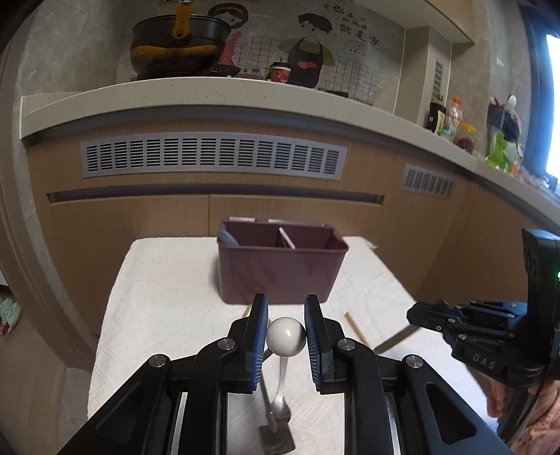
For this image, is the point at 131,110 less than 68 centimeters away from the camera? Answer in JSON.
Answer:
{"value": true}
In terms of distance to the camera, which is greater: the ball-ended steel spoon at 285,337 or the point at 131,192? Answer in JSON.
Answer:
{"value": "point at 131,192"}
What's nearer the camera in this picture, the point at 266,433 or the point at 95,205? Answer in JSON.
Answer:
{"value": "point at 266,433"}
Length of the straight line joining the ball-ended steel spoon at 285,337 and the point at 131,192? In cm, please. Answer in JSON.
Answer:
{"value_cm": 46.3}
